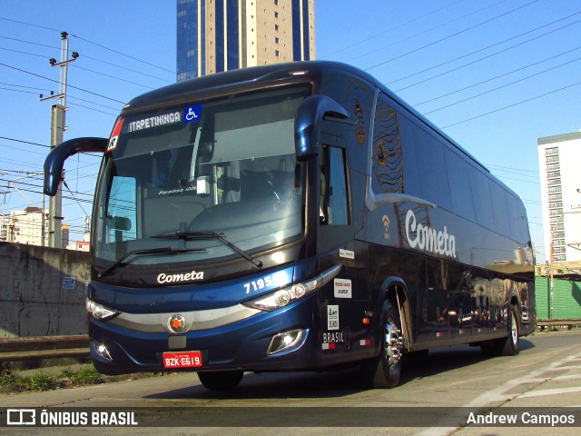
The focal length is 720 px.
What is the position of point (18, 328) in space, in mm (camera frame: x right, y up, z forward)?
(-6053, -2456, 16141)

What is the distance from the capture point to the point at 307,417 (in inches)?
260

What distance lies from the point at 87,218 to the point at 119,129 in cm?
3102

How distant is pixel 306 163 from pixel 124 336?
8.33ft

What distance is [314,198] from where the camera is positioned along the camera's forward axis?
7207mm

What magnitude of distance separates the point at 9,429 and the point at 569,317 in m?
44.9

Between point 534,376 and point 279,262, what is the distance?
5.30 meters

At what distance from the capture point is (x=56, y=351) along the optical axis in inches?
457

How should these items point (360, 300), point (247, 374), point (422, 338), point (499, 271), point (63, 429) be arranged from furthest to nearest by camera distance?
point (499, 271) > point (247, 374) > point (422, 338) > point (360, 300) > point (63, 429)

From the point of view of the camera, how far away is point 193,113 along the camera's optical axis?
25.9 ft

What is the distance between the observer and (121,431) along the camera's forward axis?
20.1ft

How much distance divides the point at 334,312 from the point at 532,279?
42.2 ft

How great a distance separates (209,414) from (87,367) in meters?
5.10

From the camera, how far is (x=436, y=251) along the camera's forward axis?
10.9m

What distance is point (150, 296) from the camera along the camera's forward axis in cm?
726

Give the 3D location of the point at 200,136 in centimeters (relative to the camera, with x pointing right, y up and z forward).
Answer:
(-96, 86, 771)

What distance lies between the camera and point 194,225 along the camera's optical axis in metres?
7.27

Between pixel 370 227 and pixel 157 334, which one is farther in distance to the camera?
pixel 370 227

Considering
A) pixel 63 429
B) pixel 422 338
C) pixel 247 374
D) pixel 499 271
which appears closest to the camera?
pixel 63 429

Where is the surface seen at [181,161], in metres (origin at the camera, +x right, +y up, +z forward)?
(-1.15, 0.60, 7.65)

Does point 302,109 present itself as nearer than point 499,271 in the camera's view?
Yes

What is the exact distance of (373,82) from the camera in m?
9.28

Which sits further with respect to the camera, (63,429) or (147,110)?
(147,110)
